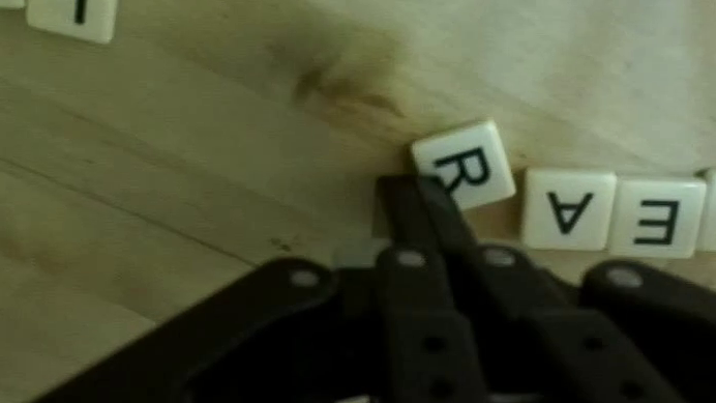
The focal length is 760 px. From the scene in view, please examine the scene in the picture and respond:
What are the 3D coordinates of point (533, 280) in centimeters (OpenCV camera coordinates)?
(2.8, 1.2, 12.7)

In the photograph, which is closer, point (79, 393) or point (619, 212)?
point (79, 393)

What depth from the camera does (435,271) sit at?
12.6cm

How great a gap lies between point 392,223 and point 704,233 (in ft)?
0.249

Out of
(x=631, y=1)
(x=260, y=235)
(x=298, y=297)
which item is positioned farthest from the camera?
(x=260, y=235)

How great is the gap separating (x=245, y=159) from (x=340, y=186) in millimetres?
23

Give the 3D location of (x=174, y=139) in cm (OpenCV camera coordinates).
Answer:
(-4.3, -1.4, 17.3)

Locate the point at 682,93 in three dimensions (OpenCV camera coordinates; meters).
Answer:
(0.067, -0.023, 0.168)

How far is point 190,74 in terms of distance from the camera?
16.6 cm

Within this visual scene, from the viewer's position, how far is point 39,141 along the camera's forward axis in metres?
0.174

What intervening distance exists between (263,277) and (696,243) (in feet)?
0.354

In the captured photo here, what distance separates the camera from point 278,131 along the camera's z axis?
17.2 centimetres

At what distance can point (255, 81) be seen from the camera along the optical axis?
0.167m

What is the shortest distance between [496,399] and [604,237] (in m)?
0.087

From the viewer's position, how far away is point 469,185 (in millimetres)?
176

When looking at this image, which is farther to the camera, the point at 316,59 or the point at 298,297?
the point at 316,59

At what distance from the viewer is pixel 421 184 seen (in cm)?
16.3

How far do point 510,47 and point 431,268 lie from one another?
0.195ft

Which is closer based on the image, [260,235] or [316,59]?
[316,59]

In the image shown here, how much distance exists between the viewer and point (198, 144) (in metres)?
0.174

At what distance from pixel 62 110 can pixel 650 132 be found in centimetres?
13.2

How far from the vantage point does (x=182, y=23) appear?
16.1 cm

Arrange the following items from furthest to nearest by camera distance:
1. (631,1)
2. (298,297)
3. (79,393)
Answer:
(631,1) → (298,297) → (79,393)
